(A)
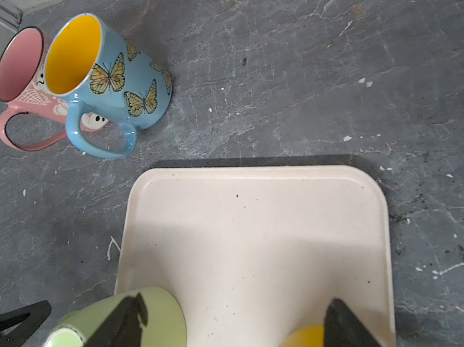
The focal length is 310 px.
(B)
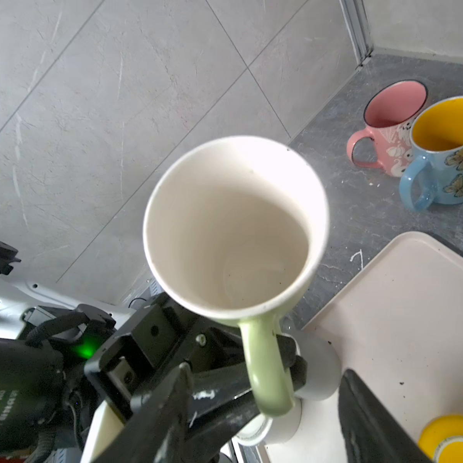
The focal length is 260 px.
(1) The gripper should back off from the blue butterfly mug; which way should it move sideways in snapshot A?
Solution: Right.
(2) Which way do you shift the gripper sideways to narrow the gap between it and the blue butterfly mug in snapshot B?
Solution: Right.
